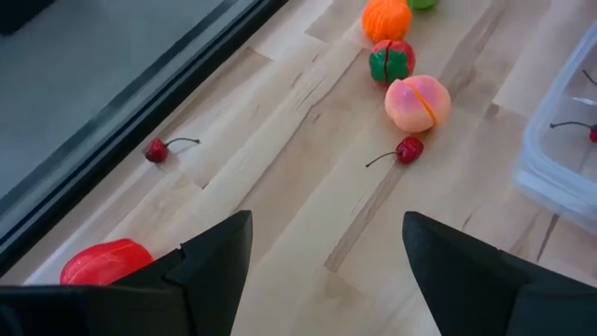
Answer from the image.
In this photo, of pixel 308,274 and pixel 389,52, the more distant one is pixel 389,52.
Depth-wise, pixel 84,37 exceeds pixel 33,130 by 0.3 m.
Between pixel 503,15 and pixel 126,26, the one that comes first in depth is pixel 503,15.
The Euclidean distance from pixel 503,15 to pixel 84,37 measures 2.3 m.
Along the camera's viewing axis, pixel 99,100 is 1.6 m out.
Between pixel 308,274 and pixel 99,100, the distance is 1.8 m.
